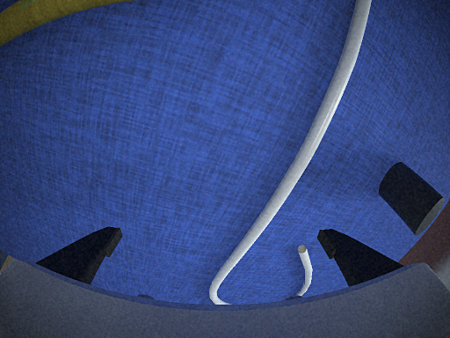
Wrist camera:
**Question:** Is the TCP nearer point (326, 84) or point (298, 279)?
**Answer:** point (326, 84)

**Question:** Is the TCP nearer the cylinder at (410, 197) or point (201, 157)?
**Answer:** point (201, 157)

